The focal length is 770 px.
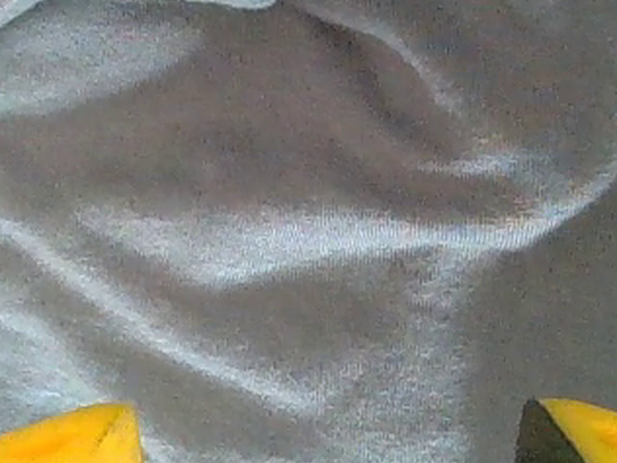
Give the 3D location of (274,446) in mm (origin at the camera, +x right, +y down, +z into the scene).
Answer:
(-8, 52, 192)

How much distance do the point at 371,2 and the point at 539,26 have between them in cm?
3.2

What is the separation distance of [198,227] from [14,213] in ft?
0.162

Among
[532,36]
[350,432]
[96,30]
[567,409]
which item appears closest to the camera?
[567,409]

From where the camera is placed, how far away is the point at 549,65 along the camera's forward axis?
0.458 ft

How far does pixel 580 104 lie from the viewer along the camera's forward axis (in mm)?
140

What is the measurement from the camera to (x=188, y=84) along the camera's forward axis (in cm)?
16.4

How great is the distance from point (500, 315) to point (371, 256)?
0.096 feet

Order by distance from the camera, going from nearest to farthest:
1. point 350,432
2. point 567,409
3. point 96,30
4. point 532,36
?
1. point 567,409
2. point 532,36
3. point 96,30
4. point 350,432

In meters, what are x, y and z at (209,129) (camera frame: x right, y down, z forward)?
(-0.021, -0.022, 0.164)

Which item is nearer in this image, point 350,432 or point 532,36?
point 532,36

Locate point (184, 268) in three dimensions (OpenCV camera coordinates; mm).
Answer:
(-29, 8, 180)

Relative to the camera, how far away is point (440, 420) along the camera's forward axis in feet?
0.579

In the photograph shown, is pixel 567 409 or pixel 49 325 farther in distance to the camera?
pixel 49 325

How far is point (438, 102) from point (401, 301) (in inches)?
1.75

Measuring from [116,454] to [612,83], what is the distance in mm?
103

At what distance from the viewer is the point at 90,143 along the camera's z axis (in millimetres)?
175

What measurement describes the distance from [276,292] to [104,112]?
0.184 feet

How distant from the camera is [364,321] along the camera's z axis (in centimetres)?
17.2

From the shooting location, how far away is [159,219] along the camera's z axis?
6.81 inches

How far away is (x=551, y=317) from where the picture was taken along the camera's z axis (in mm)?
158

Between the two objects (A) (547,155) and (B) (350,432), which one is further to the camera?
(B) (350,432)

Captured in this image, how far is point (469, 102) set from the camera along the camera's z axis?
0.148 metres
